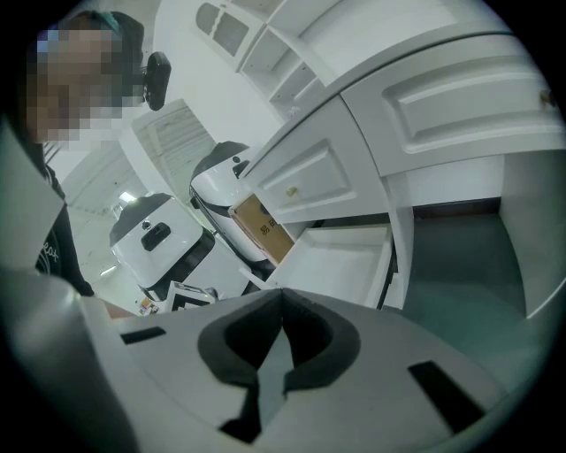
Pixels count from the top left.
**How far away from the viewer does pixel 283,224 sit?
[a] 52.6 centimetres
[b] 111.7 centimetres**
a

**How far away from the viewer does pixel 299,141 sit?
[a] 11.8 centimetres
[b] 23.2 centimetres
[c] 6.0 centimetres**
b

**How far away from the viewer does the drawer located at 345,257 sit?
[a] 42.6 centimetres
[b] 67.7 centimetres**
a

